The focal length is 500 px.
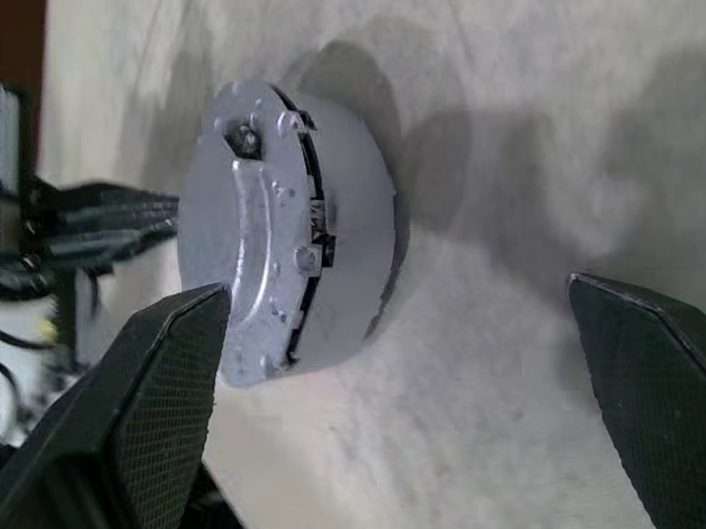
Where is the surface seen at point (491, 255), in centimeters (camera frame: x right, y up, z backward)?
(3.4, 0.2, -12.0)

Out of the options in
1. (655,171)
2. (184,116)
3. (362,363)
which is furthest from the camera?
(184,116)

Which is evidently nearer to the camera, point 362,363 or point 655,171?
point 655,171

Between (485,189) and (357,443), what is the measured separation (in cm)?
10.0

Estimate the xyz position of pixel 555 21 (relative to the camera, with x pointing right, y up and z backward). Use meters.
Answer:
(0.044, 0.052, -0.103)

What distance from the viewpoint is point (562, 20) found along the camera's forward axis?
0.102m

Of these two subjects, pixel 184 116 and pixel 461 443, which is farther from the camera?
pixel 184 116

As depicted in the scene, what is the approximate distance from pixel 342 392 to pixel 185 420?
10.3 centimetres

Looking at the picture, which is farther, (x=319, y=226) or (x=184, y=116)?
(x=184, y=116)

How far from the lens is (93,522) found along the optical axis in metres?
0.058

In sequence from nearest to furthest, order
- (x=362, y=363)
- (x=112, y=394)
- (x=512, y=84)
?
(x=112, y=394), (x=512, y=84), (x=362, y=363)

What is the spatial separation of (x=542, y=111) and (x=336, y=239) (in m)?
0.055

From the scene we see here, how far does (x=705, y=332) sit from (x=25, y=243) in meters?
0.216

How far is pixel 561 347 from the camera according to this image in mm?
109

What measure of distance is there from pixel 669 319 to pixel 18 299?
225 millimetres

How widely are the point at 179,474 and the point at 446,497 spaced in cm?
9.3

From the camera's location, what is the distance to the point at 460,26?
0.123 meters

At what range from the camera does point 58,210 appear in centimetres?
19.4

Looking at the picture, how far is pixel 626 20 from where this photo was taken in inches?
3.65

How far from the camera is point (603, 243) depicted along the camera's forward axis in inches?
3.92

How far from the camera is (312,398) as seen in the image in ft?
0.626

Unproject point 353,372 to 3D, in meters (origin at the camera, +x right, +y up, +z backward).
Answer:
(0.000, -0.036, -0.169)

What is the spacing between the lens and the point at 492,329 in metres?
0.123
